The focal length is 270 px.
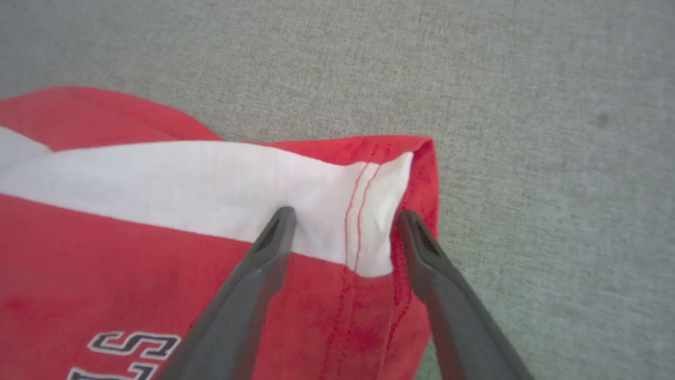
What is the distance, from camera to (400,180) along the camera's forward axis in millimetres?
97

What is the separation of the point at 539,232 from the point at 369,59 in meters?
0.095

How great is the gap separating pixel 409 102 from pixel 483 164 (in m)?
0.038

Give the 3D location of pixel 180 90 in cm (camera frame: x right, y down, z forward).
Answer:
(-7.5, -4.8, 13.0)

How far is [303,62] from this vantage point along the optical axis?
125 mm

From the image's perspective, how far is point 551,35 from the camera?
0.113m

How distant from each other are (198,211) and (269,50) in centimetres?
8.0

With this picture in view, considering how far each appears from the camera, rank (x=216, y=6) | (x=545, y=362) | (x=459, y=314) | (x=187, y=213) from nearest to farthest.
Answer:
1. (x=459, y=314)
2. (x=545, y=362)
3. (x=187, y=213)
4. (x=216, y=6)

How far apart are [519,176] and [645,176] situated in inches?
1.78

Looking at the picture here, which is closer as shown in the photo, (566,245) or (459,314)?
(459,314)

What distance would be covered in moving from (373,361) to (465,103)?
0.102m

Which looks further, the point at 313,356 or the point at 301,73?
the point at 301,73

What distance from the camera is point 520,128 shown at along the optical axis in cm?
10.5

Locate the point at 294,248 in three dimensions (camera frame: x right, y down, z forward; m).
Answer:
(-0.016, 0.022, 0.104)

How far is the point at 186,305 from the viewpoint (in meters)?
0.103

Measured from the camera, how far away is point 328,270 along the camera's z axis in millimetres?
101

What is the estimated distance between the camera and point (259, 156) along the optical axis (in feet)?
0.356

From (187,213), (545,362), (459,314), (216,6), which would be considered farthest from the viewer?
(216,6)

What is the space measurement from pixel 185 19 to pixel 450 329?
17.9cm

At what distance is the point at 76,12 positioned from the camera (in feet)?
0.514

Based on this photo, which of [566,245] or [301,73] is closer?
[566,245]

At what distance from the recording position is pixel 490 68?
0.369 feet

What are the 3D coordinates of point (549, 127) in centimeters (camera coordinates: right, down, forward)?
(8.1, -2.4, 10.4)
